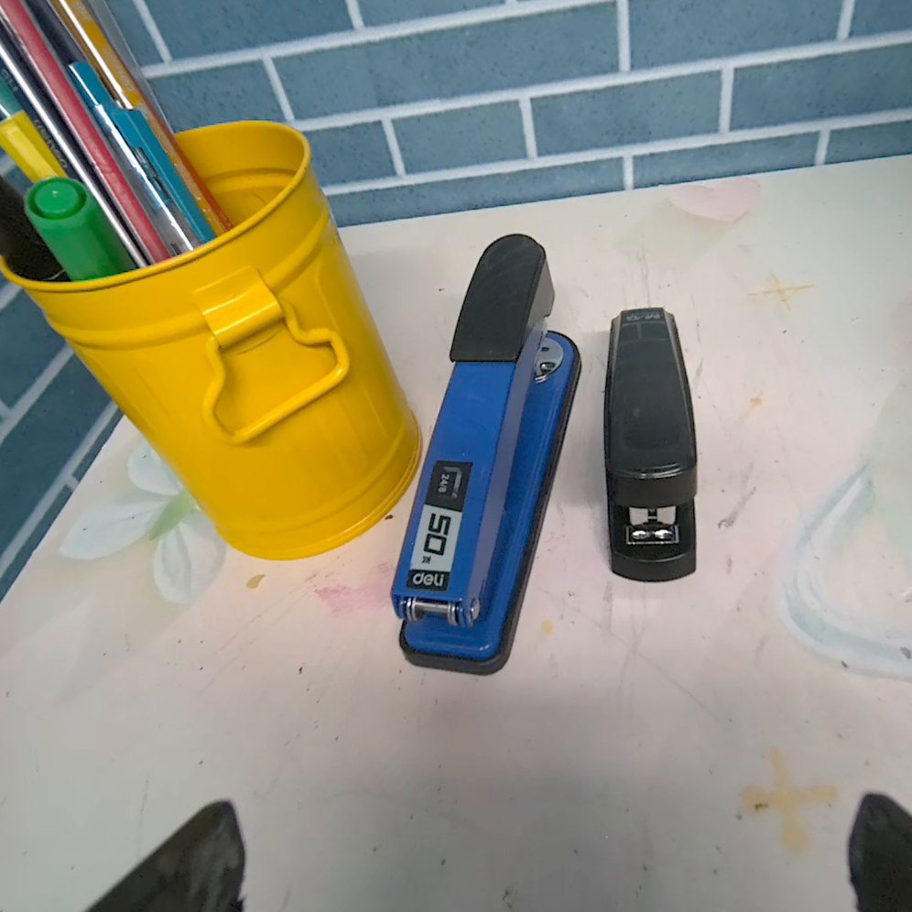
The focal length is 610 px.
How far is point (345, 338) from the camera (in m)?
0.201
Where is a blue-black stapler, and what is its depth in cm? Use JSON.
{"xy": [512, 385], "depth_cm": 20.8}
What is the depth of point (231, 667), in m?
0.213
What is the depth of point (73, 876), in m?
0.177
